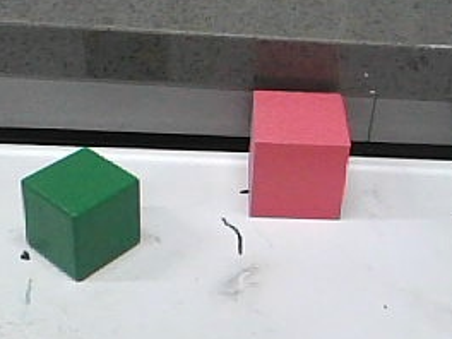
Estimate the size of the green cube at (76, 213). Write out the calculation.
Real size ≈ 7.3 cm
Edge pixels: (30, 244), (133, 177)
Size in pixels = √((133 − 30)² + (244 − 177)²) = 123 px
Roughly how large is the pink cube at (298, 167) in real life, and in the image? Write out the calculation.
Real size ≈ 8.0 cm
Edge pixels: (297, 216), (301, 93)
Size in pixels = √((301 − 297)² + (216 − 93)²) = 123 px
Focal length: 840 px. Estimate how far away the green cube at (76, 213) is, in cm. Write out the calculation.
Distance = focal length × real size / size in pixels = 840 × 7.3 / 123 = 49.9 cm
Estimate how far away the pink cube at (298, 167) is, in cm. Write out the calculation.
Distance = focal length × real size / size in pixels = 840 × 8.0 / 123 = 54.6 cm
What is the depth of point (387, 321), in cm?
47.4
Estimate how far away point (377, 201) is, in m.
0.564
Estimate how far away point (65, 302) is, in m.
0.467
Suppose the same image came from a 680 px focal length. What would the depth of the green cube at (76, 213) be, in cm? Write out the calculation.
Distance = focal length × real size / size in pixels = 680 × 7.3 / 123 = 40.4 cm
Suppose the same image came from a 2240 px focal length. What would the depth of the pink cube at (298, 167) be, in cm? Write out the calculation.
Distance = focal length × real size / size in pixels = 2240 × 8.0 / 123 = 145.7 cm
